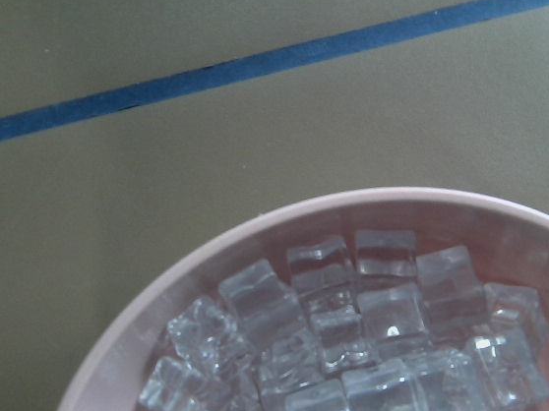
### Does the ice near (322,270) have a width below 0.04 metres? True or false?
True.

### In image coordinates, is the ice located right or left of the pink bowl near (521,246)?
Left.

